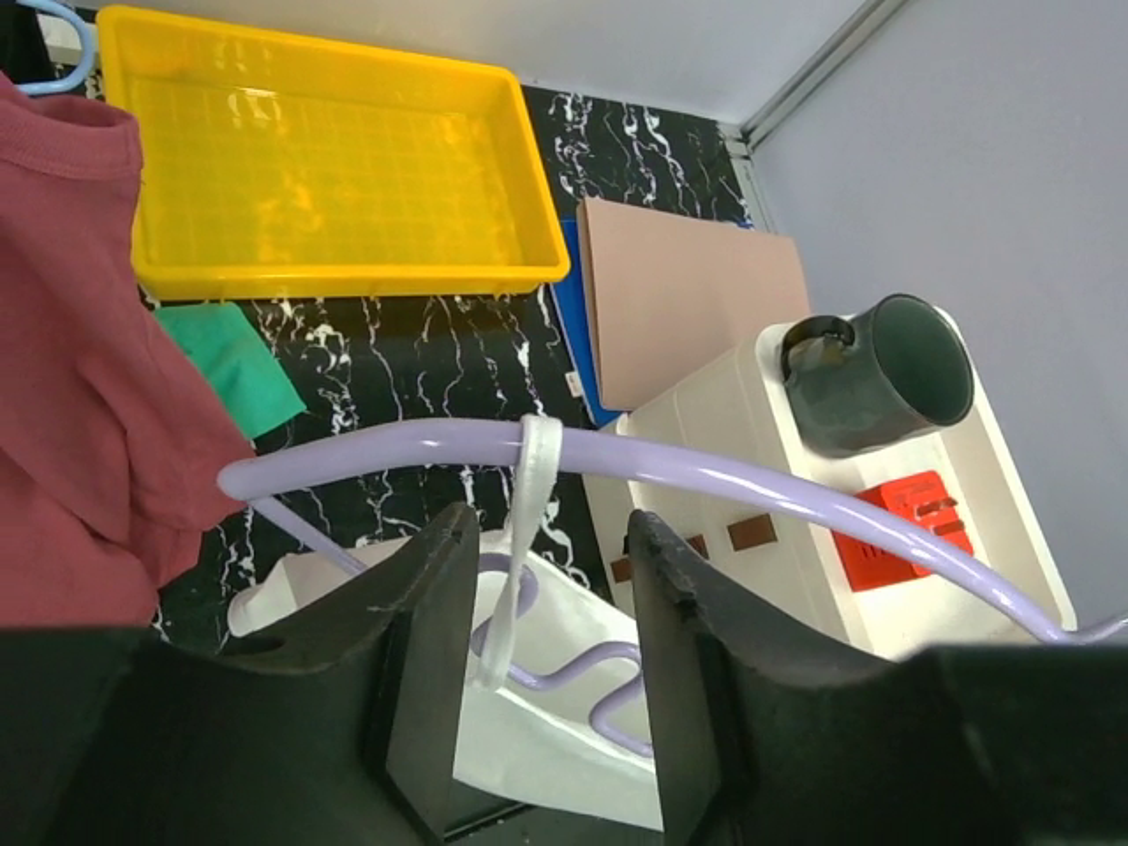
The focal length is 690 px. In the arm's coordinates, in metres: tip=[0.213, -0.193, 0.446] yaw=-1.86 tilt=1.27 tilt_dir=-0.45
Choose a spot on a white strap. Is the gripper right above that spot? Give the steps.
White strap: pixel (534, 480)
Spot straight below the gripper: (546, 523)
Offset right in the picture ≈ -0.006 m
Offset up in the picture ≈ 0.007 m
Picture right, in the arm's axes = (cos(yaw), sin(yaw)) = (cos(-1.86), sin(-1.86)) = (-0.285, -0.958)
Picture up, in the arm's axes = (-sin(yaw), cos(yaw)) = (0.958, -0.285)
Move = offset right × picture right + offset up × picture up = -0.006 × (-0.285, -0.958) + 0.007 × (0.958, -0.285) = (0.008, 0.004) m
New position = tip + move = (0.213, -0.193) + (0.008, 0.004) = (0.221, -0.189) m
Distance to move = √(0.008² + 0.004²) = 0.009 m
Lined up (within 0.02 m)? 0.009 < 0.02, so yes
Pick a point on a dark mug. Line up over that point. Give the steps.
Dark mug: pixel (878, 378)
Spot straight below the gripper: (546, 523)
Offset right in the picture ≈ 0.268 m
Offset up in the picture ≈ 0.141 m
Picture right, in the arm's axes = (cos(yaw), sin(yaw)) = (cos(-1.86), sin(-1.86)) = (-0.285, -0.958)
Picture up, in the arm's axes = (-sin(yaw), cos(yaw)) = (0.958, -0.285)
Move = offset right × picture right + offset up × picture up = 0.268 × (-0.285, -0.958) + 0.141 × (0.958, -0.285) = (0.059, -0.297) m
New position = tip + move = (0.213, -0.193) + (0.059, -0.297) = (0.272, -0.490) m
Distance to move = √(0.059² + (-0.297)²) = 0.303 m
Already lined up (within 0.02 m)? 0.303 ≥ 0.02, so no
